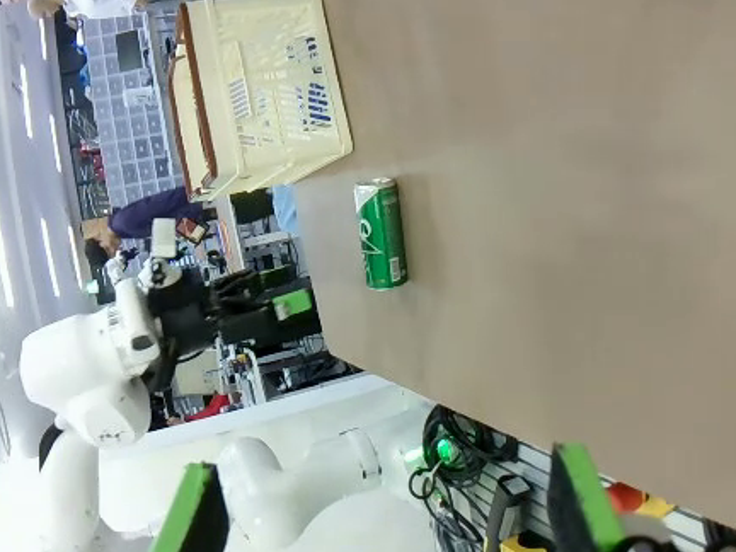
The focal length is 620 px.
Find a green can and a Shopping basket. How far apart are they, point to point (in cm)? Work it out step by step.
Green can: pixel (380, 234), depth ≈ 72.3 cm
Shopping basket: pixel (264, 87), depth ≈ 79.5 cm
Difference across the image ≈ 25.2 cm
Depth difference = 79.5 − 72.3 = 7.2 cm
Distance = √(difference across the image² + depth difference²) = √(25.2² + 7.2²) = 26.2 cm
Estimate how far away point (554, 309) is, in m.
0.475
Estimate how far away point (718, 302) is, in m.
0.311
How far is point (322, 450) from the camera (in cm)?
101.9
